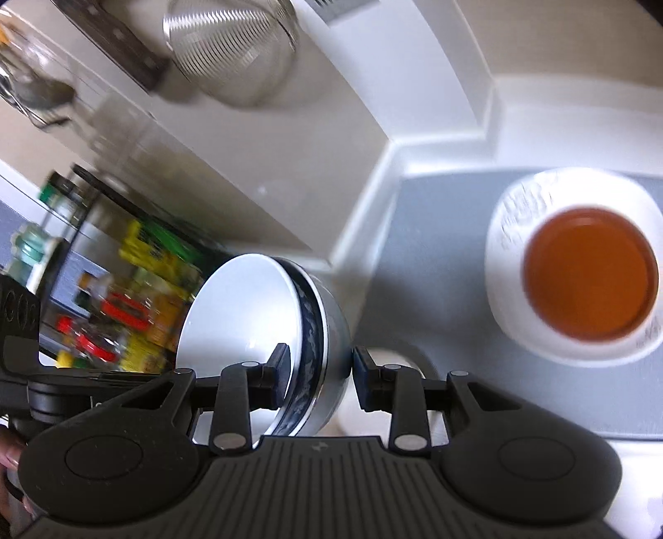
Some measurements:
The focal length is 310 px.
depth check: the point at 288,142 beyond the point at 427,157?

No.

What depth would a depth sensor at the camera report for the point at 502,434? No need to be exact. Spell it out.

Five centimetres.

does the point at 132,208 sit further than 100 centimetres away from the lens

No.

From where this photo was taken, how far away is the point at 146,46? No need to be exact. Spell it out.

Seventeen centimetres.

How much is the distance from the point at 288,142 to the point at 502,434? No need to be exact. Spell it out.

Thirty-three centimetres.

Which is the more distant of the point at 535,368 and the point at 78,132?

The point at 78,132.

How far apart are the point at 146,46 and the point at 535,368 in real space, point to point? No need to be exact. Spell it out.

Forty-five centimetres.

